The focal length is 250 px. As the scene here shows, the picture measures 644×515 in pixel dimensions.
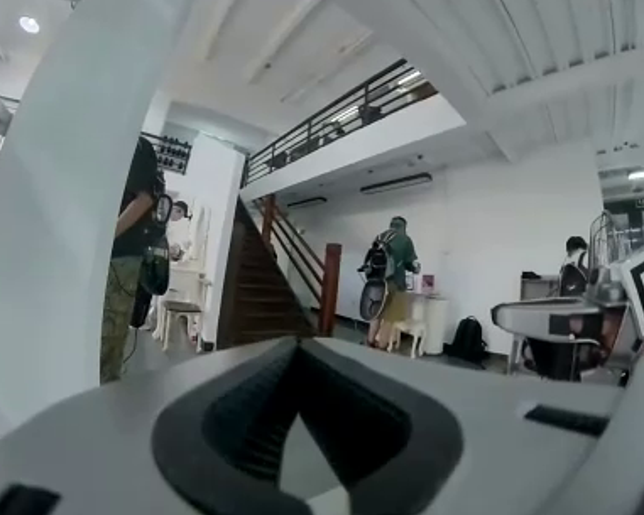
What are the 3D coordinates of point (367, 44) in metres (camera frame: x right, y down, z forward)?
(1.145, -4.682, 4.461)

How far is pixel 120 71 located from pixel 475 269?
3719 millimetres

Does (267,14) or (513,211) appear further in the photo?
(267,14)

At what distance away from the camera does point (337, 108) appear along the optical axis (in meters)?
4.12

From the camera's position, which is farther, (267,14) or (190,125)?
(190,125)

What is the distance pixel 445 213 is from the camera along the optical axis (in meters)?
3.47

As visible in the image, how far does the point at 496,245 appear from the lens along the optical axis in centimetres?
293.8

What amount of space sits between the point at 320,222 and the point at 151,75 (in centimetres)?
508.9

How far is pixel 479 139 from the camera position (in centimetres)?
262.4

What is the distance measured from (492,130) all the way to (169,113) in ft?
22.50

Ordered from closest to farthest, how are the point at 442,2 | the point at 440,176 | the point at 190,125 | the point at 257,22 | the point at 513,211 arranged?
1. the point at 442,2
2. the point at 513,211
3. the point at 440,176
4. the point at 257,22
5. the point at 190,125

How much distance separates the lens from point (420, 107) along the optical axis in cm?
241.1

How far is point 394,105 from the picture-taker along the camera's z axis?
10.764 ft

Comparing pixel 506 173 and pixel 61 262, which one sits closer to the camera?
pixel 61 262

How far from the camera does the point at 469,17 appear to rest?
3.643ft

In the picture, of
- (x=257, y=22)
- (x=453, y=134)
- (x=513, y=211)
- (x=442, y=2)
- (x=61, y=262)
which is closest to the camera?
(x=61, y=262)

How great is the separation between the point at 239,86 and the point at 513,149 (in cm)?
673.1

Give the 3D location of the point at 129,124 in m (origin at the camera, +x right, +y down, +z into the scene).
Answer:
(-0.358, -0.239, 0.352)

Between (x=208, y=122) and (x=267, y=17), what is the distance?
3.15m

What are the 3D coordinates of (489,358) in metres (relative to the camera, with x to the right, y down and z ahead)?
(2.006, 1.266, 2.791)

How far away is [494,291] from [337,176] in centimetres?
271.3

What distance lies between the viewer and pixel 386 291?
2.66m

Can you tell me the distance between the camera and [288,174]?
4.51 metres
